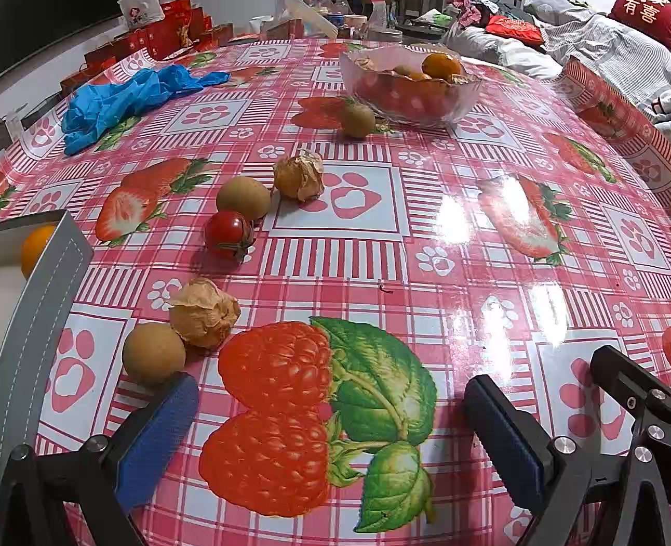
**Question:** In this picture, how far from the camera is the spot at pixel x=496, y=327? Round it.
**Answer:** 13 cm

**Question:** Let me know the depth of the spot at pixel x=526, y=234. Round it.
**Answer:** 17 cm

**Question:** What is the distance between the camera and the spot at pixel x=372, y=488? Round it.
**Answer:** 9 cm

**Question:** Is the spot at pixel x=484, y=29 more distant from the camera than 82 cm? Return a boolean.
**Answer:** true

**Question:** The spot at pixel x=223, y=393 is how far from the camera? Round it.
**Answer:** 11 cm

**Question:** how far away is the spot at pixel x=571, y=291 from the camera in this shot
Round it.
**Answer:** 14 cm

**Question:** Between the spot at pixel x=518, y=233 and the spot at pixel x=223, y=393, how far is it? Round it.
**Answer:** 18 cm

